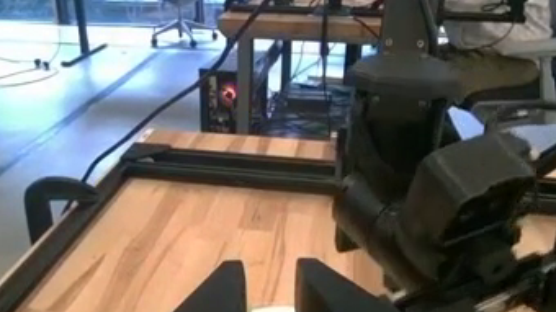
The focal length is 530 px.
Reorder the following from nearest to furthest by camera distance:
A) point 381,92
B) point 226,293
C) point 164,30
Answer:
1. point 226,293
2. point 381,92
3. point 164,30

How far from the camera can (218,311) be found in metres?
0.08

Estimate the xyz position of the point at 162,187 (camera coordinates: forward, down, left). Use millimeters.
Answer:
(743, 45, 165)

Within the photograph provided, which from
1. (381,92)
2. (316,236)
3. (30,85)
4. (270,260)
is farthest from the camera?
(30,85)

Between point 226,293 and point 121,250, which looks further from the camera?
point 121,250

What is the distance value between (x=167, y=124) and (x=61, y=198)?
2659 mm

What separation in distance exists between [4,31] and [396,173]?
5.62 meters

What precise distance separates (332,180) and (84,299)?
0.37 metres

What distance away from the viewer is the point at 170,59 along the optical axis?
15.794ft

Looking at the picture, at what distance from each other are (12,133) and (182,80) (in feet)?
4.74

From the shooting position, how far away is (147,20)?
507.7 centimetres

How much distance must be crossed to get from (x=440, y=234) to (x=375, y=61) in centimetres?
12.9

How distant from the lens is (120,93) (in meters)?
3.89

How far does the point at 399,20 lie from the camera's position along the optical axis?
0.41 metres

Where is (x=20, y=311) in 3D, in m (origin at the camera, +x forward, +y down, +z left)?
(0.489, 0.153, 0.253)

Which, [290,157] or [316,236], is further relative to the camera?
[290,157]

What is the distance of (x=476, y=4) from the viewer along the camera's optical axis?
78.21 inches

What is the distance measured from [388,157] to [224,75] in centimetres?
242.0

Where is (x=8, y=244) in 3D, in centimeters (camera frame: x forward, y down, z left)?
(208.3, 36.6, 112.0)

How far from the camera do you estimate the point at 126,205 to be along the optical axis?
27.33 inches

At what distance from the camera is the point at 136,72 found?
4.40 m

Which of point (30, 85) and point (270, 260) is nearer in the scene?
point (270, 260)

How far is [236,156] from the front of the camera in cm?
81.0
